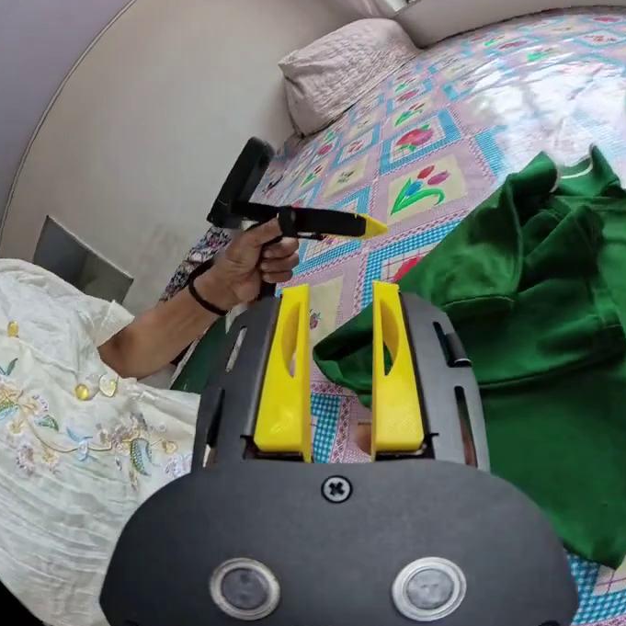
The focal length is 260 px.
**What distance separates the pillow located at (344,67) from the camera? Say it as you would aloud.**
Four feet

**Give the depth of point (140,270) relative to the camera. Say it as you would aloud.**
Eight feet

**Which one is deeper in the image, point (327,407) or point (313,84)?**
Point (313,84)

